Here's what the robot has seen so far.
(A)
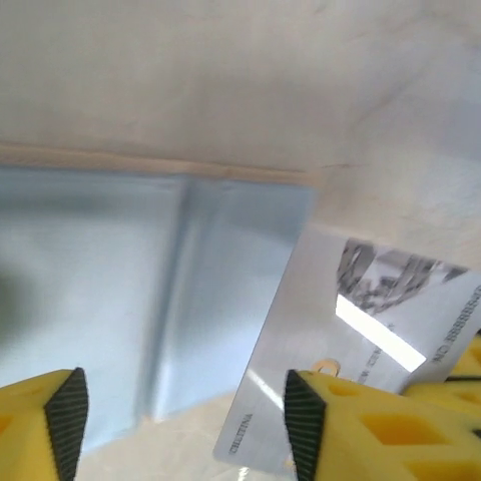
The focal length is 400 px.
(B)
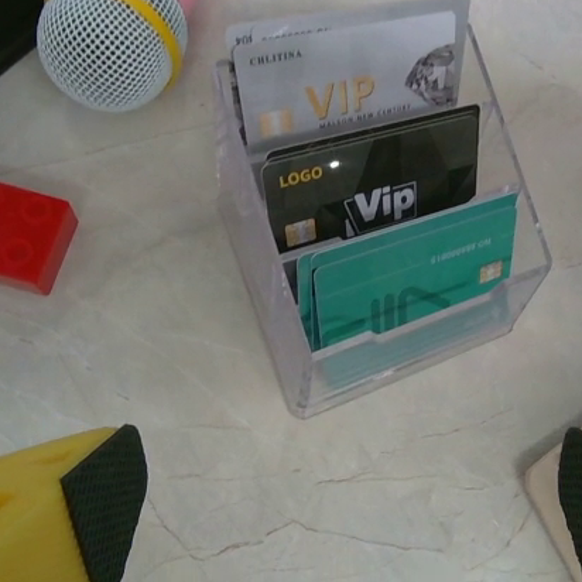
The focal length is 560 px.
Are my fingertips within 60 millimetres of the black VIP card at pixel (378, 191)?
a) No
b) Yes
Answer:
a
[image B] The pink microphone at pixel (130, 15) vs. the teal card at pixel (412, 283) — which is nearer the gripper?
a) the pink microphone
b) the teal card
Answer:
b
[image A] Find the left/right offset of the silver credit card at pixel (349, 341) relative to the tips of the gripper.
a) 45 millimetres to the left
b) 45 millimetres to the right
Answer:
b
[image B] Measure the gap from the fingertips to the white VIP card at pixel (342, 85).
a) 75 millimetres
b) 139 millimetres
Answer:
b
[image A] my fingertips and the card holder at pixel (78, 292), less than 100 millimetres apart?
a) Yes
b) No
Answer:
a
